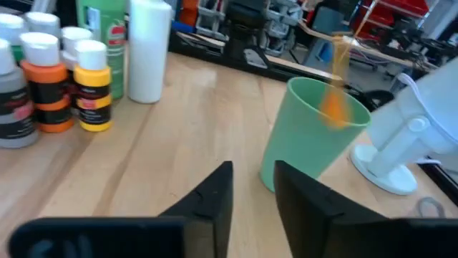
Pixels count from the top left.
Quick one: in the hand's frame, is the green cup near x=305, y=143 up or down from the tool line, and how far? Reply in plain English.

Go 3.3cm down.

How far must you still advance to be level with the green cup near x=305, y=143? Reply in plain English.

Close to 10.6cm.

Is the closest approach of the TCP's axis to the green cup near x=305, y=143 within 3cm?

no

